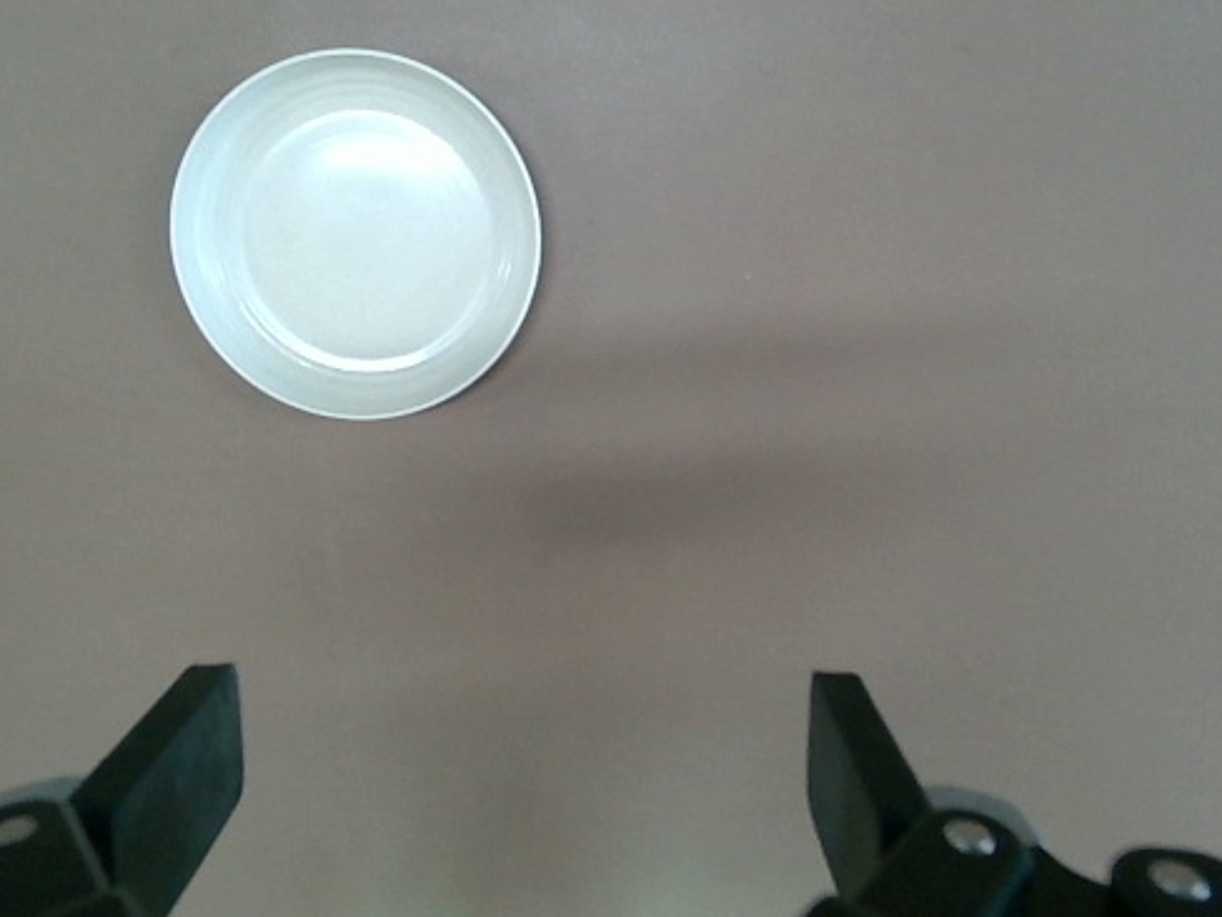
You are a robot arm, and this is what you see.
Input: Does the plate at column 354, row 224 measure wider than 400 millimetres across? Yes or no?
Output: no
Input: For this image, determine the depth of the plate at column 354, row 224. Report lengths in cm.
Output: approx. 53 centimetres
